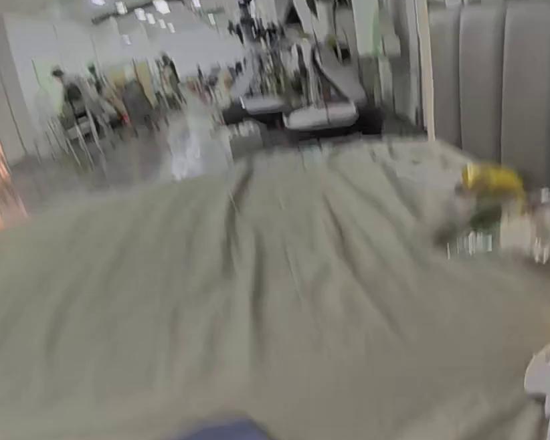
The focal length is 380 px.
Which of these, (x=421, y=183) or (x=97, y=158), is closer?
(x=421, y=183)

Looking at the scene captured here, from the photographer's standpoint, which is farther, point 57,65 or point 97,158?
point 57,65

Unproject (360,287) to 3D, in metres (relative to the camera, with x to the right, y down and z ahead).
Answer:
(0.092, 0.070, 0.396)

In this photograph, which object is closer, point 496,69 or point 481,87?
point 496,69

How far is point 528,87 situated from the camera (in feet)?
1.79

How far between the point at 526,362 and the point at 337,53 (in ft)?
8.98

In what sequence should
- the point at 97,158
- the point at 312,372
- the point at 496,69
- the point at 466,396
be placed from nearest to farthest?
the point at 466,396 → the point at 312,372 → the point at 496,69 → the point at 97,158

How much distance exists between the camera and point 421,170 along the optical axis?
72.3cm

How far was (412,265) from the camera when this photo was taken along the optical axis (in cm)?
42.1

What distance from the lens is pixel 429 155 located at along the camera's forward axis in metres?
0.81

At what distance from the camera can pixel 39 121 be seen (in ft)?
19.96

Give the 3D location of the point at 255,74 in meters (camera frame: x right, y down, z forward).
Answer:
(-0.185, -1.519, 3.826)

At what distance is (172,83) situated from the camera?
6395 mm

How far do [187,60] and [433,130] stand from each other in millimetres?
6306

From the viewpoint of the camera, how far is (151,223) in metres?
0.67

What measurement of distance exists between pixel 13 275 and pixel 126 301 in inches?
13.10

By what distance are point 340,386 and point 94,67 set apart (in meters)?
7.29

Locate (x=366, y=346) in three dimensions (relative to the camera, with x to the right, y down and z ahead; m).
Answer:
(0.082, 0.109, 0.315)

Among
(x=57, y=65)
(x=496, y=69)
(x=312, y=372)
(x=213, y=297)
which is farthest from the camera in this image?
(x=57, y=65)

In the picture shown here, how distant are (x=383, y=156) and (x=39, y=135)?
7111 millimetres

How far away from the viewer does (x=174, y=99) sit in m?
6.45

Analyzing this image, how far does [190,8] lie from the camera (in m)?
6.15

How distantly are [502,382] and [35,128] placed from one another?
7.62 meters
